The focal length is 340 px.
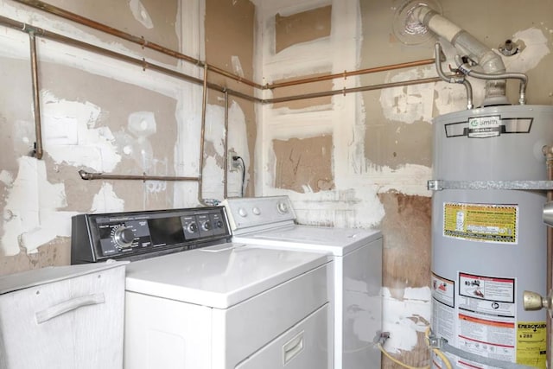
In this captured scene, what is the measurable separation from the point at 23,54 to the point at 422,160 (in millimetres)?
1815

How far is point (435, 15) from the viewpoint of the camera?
170 cm

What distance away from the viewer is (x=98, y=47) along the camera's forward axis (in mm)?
1370

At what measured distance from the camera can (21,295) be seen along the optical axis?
782 mm

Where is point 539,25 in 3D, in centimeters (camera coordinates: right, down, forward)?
(125, -75, 160)

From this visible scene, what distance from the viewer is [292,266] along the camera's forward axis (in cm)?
112

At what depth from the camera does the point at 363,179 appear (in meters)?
2.01

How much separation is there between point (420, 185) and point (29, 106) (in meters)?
1.79

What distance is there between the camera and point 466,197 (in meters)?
1.35

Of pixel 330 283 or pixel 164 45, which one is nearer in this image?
pixel 330 283

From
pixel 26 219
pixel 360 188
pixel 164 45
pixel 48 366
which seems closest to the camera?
pixel 48 366

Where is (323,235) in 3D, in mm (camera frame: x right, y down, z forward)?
(237, 256, 1701)

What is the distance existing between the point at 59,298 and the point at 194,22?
1.52 m

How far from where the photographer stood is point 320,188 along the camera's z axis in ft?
7.07

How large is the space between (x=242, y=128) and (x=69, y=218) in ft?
3.90

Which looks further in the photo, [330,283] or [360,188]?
[360,188]

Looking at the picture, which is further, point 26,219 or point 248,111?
point 248,111

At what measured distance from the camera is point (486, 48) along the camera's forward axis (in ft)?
4.97

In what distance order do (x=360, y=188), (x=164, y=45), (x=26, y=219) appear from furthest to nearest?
1. (x=360, y=188)
2. (x=164, y=45)
3. (x=26, y=219)

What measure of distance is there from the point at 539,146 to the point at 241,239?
50.6 inches

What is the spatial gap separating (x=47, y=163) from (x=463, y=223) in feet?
5.23

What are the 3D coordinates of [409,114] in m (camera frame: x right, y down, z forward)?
(0.74, -0.39, 1.88)

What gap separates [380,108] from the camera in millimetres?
1962
